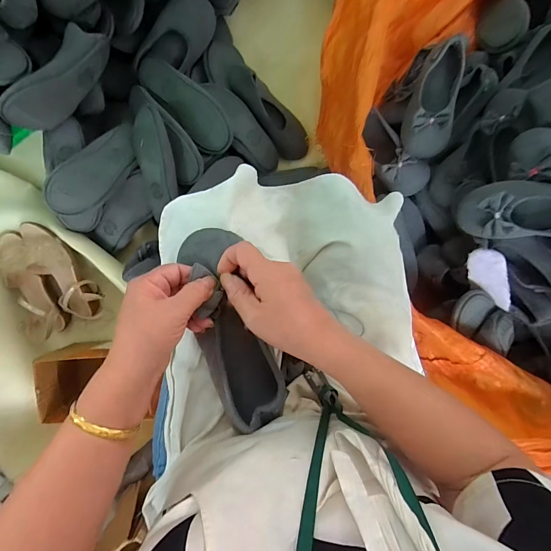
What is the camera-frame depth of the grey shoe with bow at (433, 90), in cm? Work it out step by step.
Edges: (452, 37), (427, 159)
Actual size across the line of sight ≈ 25.8 cm
Size in the image = sqrt((452 - 427)^2 + (159 - 37)^2) = 125 px
Focal length ≈ 330 px
Depth = focal length * actual size / size in the image = 330 * 25.8 / 125 = 68.1 cm
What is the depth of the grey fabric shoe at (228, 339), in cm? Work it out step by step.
Edges: (201, 229), (263, 427)
Actual size across the line of sight ≈ 22.2 cm
Size in the image = sqrt((263 - 201)^2 + (427 - 229)^2) = 207 px
Depth = focal length * actual size / size in the image = 330 * 22.2 / 207 = 35.4 cm
